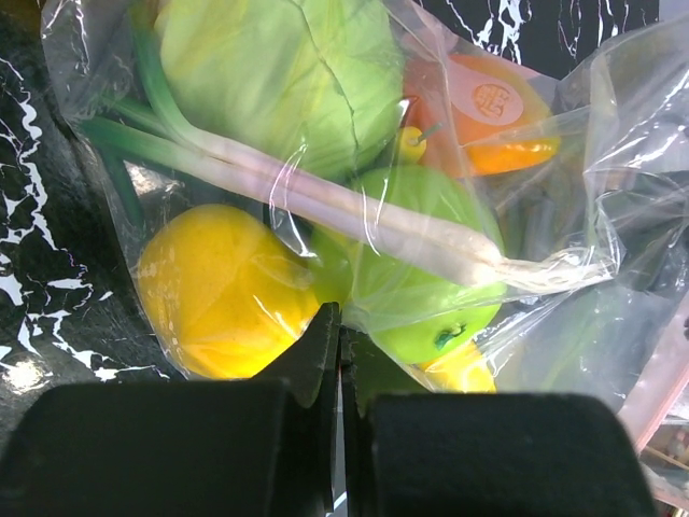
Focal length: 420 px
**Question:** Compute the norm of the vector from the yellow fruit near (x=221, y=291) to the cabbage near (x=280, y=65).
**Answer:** ~8.1cm

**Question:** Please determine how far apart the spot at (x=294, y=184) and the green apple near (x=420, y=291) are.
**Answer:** ~5.1cm

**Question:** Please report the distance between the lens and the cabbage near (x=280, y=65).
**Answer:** ~12.9cm

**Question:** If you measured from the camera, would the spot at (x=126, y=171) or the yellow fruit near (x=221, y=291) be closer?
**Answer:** The yellow fruit near (x=221, y=291)

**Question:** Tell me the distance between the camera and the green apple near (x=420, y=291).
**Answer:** ~13.3cm

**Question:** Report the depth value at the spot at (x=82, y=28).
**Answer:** ~16.8cm

